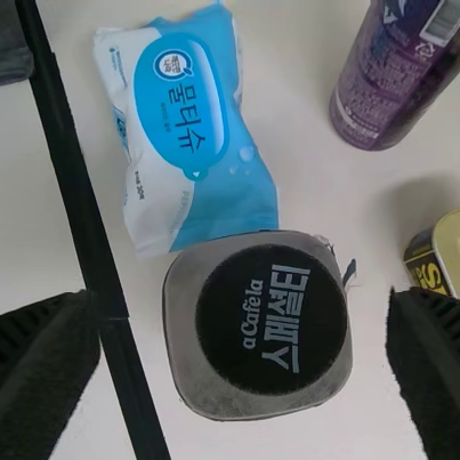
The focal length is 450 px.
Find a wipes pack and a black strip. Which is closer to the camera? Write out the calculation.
Wipes pack: pixel (199, 185), depth ≈ 23.6 cm
Black strip: pixel (77, 193), depth ≈ 27.8 cm
Comparison: 23.6 < 27.8
Closer: wipes pack
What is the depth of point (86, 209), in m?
0.277
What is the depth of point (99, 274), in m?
0.273
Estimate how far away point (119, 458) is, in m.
0.260
